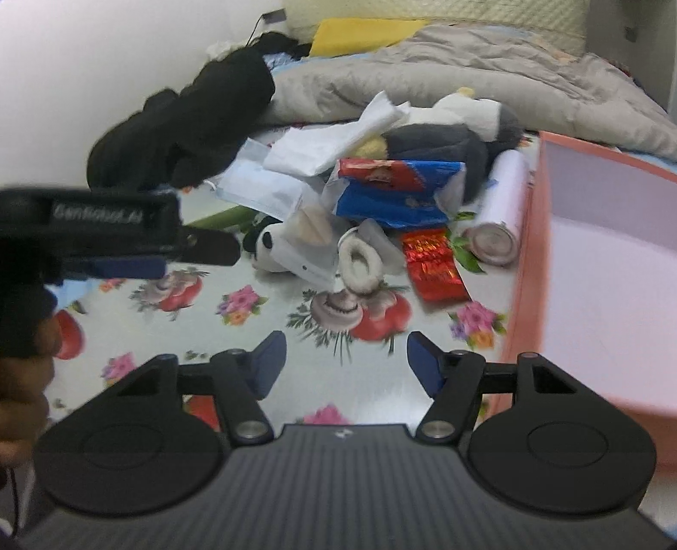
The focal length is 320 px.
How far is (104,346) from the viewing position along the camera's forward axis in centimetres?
32.0

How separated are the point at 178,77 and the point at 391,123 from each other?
67.04 inches

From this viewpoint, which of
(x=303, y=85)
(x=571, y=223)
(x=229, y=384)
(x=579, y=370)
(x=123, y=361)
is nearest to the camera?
(x=229, y=384)

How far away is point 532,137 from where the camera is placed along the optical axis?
0.488 metres

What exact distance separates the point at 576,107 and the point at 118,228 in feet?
2.475

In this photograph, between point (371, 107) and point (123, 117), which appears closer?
point (371, 107)

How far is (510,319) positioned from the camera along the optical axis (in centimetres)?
27.2

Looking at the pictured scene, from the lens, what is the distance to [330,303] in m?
0.327

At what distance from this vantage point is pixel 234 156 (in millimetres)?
591

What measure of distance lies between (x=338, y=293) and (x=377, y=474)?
286 millimetres

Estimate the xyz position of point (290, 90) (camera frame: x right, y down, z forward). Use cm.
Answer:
(-12.0, -45.3, 68.8)

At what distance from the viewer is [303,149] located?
0.388 meters

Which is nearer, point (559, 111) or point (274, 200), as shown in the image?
point (274, 200)

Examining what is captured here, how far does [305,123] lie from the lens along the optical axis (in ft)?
2.247

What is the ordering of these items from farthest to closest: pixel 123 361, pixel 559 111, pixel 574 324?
pixel 559 111 > pixel 123 361 > pixel 574 324

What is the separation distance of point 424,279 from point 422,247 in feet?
0.130

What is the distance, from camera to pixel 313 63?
3.789 feet

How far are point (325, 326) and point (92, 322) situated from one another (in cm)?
32.4

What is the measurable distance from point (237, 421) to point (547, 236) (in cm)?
20.9

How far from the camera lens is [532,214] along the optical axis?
306 mm

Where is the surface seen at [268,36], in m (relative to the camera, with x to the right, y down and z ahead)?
(-0.430, -1.425, 1.492)

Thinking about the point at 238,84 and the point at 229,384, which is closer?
the point at 229,384

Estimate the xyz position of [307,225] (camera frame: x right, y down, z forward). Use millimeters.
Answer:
(-34, -55, 346)
